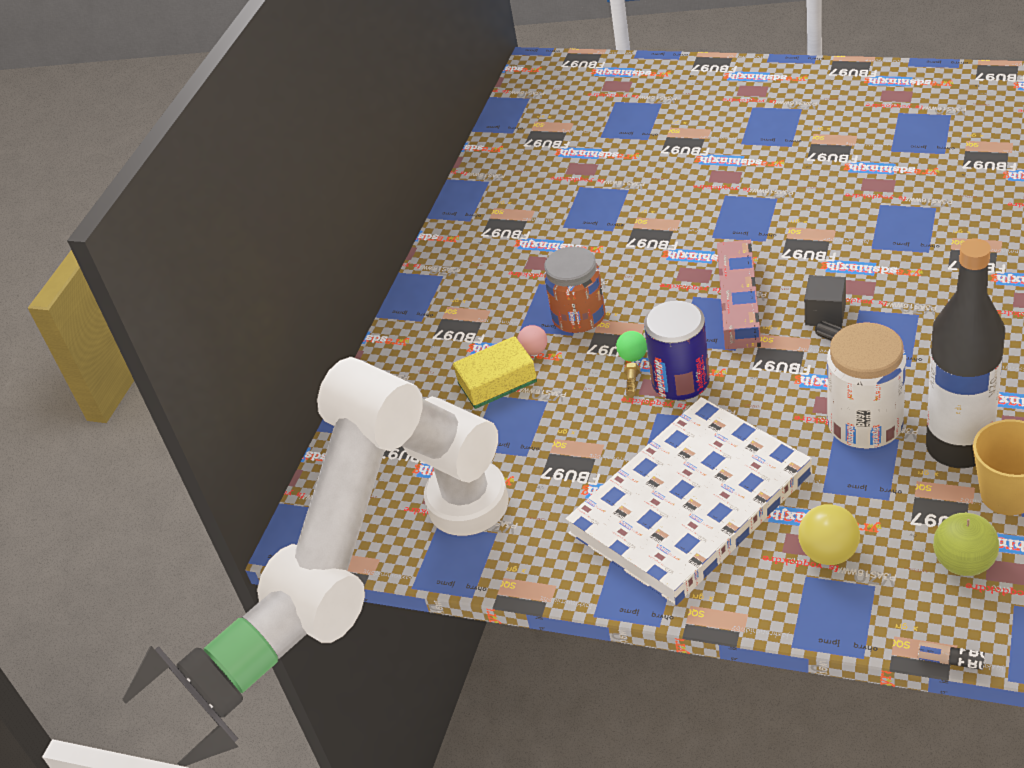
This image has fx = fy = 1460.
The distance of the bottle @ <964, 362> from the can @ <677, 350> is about 0.35 m.
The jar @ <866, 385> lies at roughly 1.65 m from the camera.
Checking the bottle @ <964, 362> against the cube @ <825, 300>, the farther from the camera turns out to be the cube.
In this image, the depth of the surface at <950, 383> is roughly 1.60 m.
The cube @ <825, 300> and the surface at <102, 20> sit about 2.99 m from each other.
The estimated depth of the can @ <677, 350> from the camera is 1.77 m.
